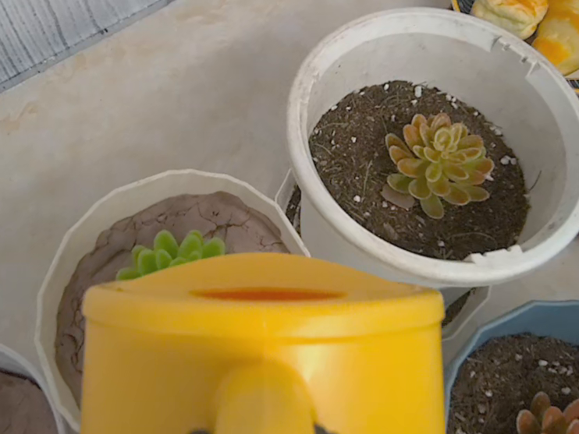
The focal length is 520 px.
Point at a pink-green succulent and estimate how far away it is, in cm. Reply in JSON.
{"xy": [440, 158], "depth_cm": 30.6}
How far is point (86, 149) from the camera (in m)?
0.444
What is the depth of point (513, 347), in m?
0.275
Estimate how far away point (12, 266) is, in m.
0.393
